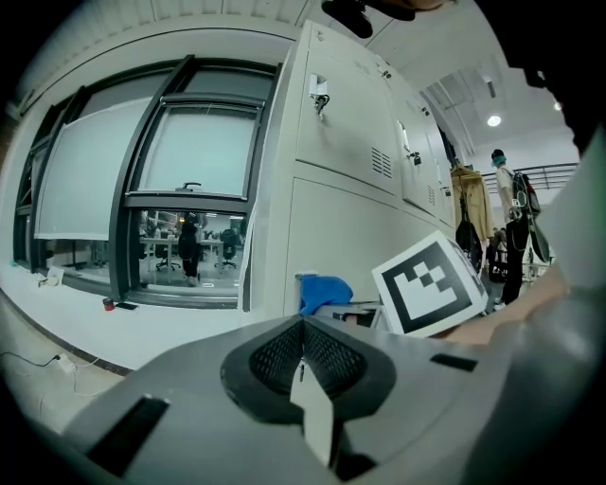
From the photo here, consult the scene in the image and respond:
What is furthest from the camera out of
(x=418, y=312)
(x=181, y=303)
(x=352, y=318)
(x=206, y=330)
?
(x=181, y=303)

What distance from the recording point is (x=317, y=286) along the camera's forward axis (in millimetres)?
201

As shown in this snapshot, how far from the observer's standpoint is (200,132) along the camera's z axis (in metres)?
0.75

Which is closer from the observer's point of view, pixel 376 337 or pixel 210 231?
pixel 376 337

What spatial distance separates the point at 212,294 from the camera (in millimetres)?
876

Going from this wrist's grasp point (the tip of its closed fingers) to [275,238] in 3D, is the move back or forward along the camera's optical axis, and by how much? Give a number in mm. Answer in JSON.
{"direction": "forward", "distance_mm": 90}

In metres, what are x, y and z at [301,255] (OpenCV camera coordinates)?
(-0.001, 0.017, 0.216)

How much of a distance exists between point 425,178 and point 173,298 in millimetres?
1440

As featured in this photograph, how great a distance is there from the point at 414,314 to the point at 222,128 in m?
1.34

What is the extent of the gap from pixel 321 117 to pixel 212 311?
1041 millimetres

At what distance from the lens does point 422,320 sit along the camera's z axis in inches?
2.84

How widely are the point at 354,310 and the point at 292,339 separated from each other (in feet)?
0.24

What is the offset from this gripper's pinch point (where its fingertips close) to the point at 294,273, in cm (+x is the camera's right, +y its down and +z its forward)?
(-2.0, -1.0, 10.2)

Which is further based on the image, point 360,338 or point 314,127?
point 314,127

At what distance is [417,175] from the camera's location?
343 mm

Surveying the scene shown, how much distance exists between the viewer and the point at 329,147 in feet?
0.75

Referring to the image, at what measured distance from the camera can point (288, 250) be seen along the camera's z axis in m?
0.21

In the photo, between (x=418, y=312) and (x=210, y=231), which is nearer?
(x=418, y=312)

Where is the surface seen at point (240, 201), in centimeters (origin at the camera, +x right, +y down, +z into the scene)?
(-38.7, -26.8, 82.8)

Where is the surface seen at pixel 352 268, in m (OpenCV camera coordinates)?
(0.093, 0.045, 0.254)

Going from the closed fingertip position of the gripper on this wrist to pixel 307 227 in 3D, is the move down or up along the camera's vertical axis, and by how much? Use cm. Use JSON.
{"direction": "up", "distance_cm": 7.9}

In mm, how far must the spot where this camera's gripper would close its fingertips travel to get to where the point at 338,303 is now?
93

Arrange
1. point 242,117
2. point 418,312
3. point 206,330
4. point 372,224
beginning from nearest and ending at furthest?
point 418,312 → point 372,224 → point 206,330 → point 242,117

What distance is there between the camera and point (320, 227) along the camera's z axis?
0.23m

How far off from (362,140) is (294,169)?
0.623 feet

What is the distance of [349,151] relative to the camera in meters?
0.25

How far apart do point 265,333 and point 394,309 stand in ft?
0.30
